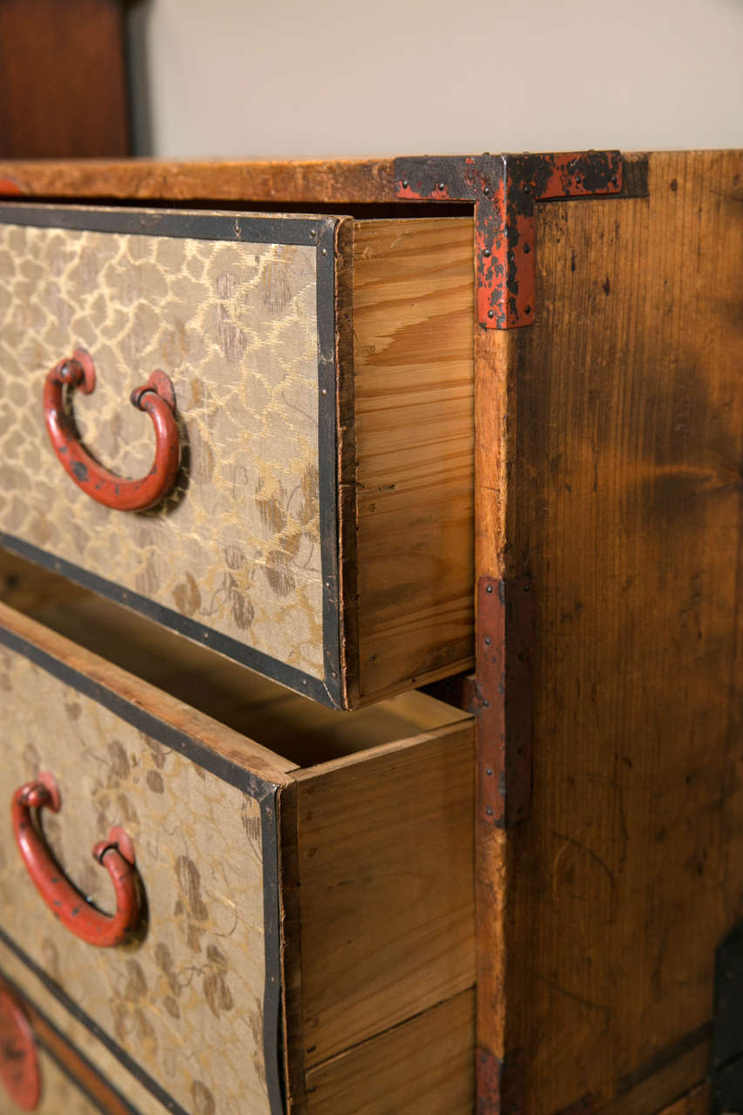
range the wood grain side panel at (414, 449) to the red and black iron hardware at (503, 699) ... 11 cm
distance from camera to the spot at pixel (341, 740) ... 87 cm
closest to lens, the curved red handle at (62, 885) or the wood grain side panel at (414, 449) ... The wood grain side panel
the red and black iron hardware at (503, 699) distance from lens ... 73 cm
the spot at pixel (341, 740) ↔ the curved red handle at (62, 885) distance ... 15 cm
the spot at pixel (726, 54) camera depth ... 89 cm
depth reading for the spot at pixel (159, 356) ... 75 cm
